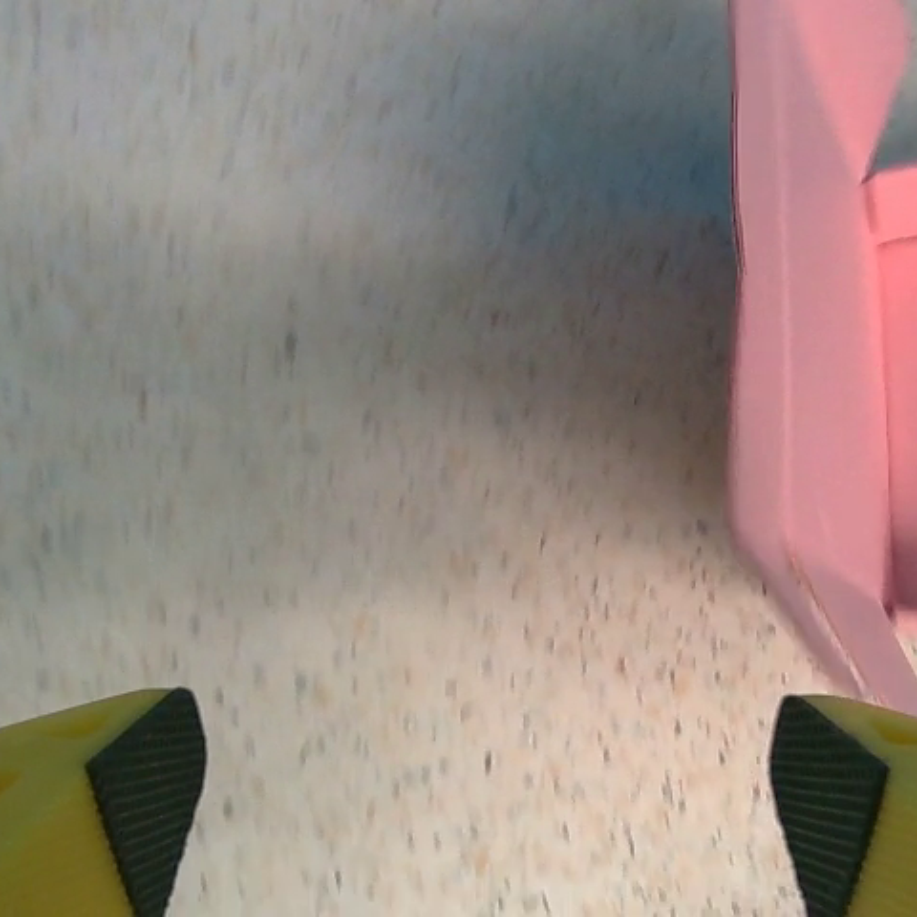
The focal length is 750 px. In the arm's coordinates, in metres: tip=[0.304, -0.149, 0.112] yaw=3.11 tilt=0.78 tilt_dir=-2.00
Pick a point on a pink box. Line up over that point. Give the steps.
Pink box: pixel (910, 400)
Spot straight below the gripper: (340, 679)
Offset right in the picture ≈ 0.188 m
Offset up in the picture ≈ 0.091 m
Picture right, in the arm's axes = (cos(yaw), sin(yaw)) = (cos(3.11), sin(3.11)) = (-1.000, 0.032)
Picture up, in the arm's axes = (-sin(yaw), cos(yaw)) = (-0.032, -1.000)
Move = offset right · picture right + offset up · picture up = 0.188 · (-1.000, 0.032) + 0.091 · (-0.032, -1.000) = (-0.191, -0.085) m
New position = tip + move = (0.304, -0.149) + (-0.191, -0.085) = (0.113, -0.234) m
Distance to move = √((-0.191)² + (-0.085)²) = 0.209 m
Lined up already (within 0.02 m)? 0.209 ≥ 0.02, so no
